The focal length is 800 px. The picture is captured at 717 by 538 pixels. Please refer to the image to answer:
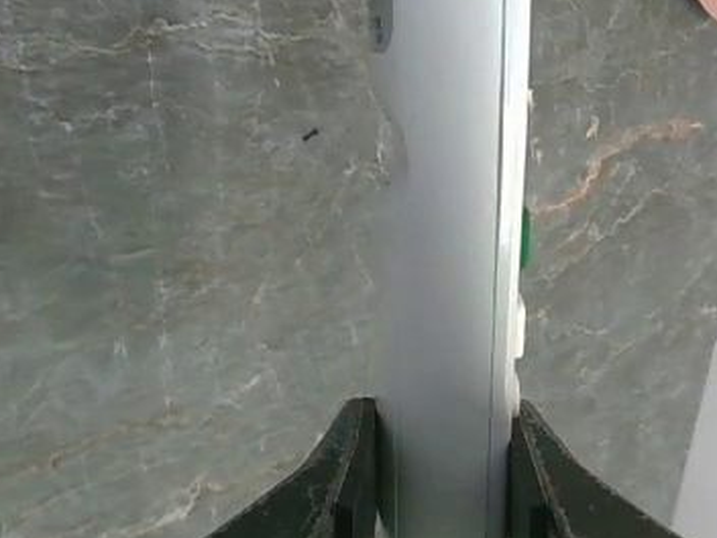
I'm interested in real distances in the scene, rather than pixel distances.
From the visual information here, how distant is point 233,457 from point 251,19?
129mm

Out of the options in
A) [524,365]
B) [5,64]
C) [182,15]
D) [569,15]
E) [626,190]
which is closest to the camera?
[5,64]

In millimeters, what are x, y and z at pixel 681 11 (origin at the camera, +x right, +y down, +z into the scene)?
(152, -121, 366)

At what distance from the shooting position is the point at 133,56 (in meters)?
0.205

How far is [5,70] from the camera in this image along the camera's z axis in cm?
18.7

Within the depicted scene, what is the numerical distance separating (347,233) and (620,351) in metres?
0.202

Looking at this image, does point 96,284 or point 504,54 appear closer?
point 504,54

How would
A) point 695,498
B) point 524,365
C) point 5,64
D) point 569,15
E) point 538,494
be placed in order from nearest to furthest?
1. point 538,494
2. point 5,64
3. point 569,15
4. point 524,365
5. point 695,498

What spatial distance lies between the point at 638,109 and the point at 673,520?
0.294 metres

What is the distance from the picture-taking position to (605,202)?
0.358 meters

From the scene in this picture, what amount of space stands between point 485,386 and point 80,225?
0.127 m

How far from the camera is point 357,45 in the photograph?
0.813 ft

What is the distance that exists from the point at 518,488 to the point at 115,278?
0.451ft

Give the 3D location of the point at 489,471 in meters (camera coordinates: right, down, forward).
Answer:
(0.020, 0.031, 0.120)

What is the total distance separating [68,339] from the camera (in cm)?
20.9

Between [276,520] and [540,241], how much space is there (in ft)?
0.853

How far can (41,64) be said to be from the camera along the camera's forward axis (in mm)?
192

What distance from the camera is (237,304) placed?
0.239 meters

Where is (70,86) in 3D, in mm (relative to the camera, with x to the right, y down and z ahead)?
(-66, -42, 197)

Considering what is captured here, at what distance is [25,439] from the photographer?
20.7 centimetres

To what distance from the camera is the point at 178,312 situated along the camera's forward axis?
22.7cm

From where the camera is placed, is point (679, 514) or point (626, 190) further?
point (679, 514)
